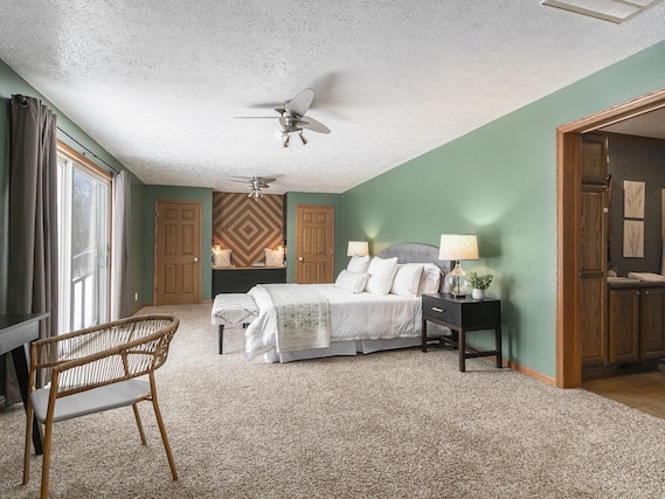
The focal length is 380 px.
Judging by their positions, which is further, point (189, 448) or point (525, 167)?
point (525, 167)

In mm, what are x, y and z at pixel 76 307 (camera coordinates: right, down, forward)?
(-3067, 700, 4505)

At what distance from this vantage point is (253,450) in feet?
7.01

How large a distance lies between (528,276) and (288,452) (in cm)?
262

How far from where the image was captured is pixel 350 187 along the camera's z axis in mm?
7959

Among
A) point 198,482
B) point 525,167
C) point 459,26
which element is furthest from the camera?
point 525,167

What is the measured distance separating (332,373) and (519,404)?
1558 millimetres

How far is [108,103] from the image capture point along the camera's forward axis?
10.9 feet

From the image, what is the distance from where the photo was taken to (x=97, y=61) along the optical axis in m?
2.57

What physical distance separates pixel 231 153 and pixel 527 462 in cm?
462

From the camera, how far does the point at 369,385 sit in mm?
3191

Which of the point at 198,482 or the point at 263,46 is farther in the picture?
the point at 263,46

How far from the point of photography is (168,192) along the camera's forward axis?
25.2 feet

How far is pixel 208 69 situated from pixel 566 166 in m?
2.93

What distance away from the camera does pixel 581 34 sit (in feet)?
7.52

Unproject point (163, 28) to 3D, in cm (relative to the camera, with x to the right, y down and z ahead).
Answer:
(-99, -129, 219)

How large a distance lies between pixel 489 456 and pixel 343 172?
5.03 meters

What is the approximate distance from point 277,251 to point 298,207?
114cm

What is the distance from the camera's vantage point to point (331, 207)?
873 cm

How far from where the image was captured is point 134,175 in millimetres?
6662

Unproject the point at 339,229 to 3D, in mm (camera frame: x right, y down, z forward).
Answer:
(160, -459, 8704)

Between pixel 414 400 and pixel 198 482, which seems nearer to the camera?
pixel 198 482

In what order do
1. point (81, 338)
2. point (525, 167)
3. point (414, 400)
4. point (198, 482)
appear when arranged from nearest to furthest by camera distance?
point (198, 482) < point (414, 400) < point (525, 167) < point (81, 338)
